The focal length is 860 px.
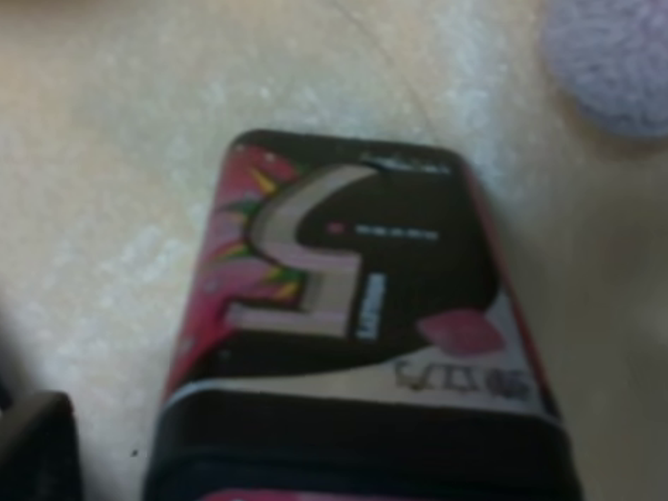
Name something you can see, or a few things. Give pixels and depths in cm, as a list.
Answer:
- worktop (69, 246): 15.4 cm
- box (359, 359): 9.0 cm

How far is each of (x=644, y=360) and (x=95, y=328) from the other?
0.347 feet

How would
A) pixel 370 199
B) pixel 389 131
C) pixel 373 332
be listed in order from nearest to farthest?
pixel 373 332, pixel 370 199, pixel 389 131

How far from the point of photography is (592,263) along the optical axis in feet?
0.52

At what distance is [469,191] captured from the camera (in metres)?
0.13

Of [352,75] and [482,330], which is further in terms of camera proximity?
[352,75]

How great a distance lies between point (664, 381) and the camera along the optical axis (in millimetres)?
172

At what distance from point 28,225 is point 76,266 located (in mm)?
11

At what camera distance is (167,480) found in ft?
0.25

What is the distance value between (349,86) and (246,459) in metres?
0.08

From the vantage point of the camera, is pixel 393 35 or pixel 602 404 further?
pixel 602 404

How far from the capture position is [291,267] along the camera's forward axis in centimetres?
10.4

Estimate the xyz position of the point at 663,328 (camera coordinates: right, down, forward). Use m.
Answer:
(0.063, 0.015, 0.165)

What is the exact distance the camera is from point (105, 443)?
0.572ft

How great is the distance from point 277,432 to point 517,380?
0.03 meters

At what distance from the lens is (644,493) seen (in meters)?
0.19

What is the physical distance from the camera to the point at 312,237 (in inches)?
4.34

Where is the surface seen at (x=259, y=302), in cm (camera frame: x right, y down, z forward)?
(-0.8, 0.6, 9.7)
